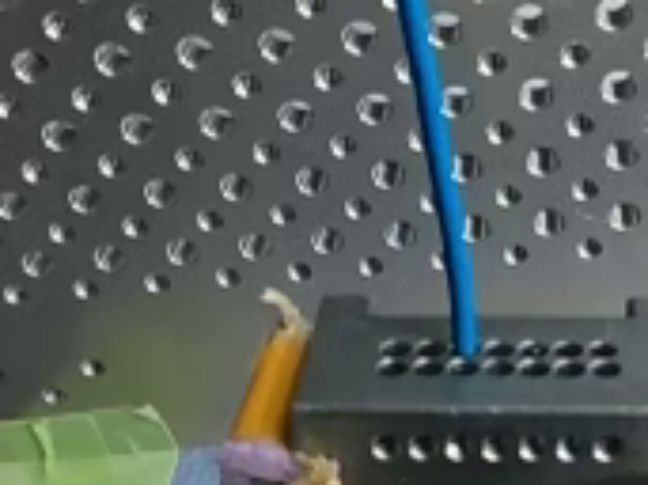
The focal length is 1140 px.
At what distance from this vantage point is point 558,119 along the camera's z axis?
276 millimetres

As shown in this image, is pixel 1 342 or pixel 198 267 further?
pixel 1 342

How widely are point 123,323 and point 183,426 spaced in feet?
0.143

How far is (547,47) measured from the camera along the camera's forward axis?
0.866 ft

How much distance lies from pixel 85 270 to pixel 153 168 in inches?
1.67

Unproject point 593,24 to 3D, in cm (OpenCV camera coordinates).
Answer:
(6.2, -5.1, 25.9)

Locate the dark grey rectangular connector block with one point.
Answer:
[494,445]

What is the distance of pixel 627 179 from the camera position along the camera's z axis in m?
0.285

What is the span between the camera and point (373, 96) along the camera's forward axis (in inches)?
11.13

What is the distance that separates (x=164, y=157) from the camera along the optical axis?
29.9 cm

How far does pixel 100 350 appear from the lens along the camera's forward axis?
34.6 centimetres

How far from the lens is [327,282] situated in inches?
12.54

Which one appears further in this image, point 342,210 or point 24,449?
point 24,449

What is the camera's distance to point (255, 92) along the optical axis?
11.16 inches

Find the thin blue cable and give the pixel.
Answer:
[422,73]

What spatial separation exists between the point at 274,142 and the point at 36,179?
64 millimetres

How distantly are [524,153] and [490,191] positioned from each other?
1.5 centimetres

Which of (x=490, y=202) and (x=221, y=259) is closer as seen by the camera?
(x=490, y=202)

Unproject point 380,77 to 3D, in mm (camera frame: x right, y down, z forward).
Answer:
(14, -40, 275)
